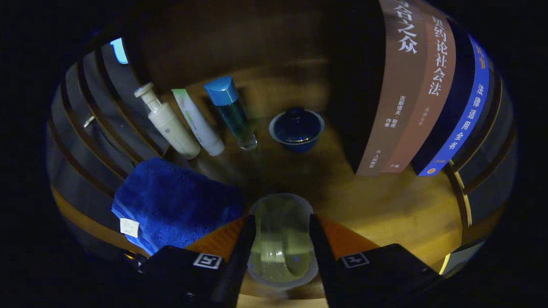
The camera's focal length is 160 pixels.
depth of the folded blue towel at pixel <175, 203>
15.4 centimeters
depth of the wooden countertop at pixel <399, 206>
15.0 centimeters
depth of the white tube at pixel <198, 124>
23.0 centimeters
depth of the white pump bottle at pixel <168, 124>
22.4 centimeters
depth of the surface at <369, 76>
10.7 centimeters
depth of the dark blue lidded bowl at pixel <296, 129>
20.6 centimeters
